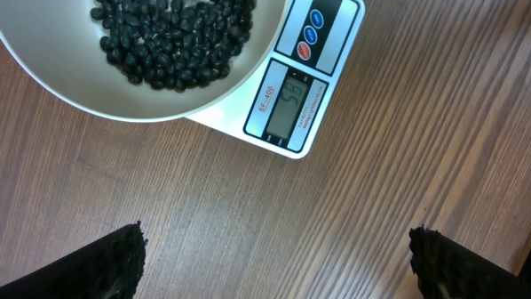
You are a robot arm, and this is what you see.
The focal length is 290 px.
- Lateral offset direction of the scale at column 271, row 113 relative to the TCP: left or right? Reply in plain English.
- Compared with the jaws, the scale at column 271, row 113 is off to the left.
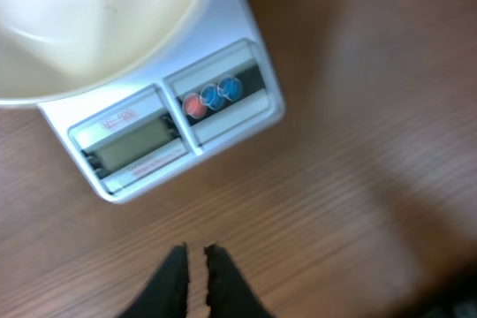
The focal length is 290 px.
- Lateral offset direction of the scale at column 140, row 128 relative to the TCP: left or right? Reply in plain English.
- Compared with the jaws, the scale at column 140, row 128 is off to the left.
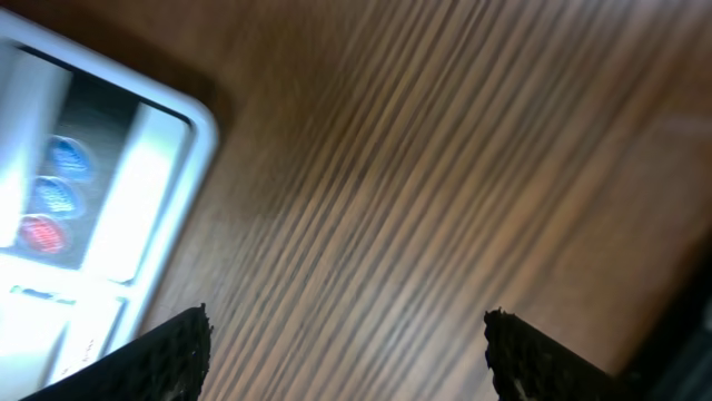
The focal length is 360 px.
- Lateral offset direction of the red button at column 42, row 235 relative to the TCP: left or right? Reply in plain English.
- Compared with the jaws, the red button at column 42, row 235 is off to the left.
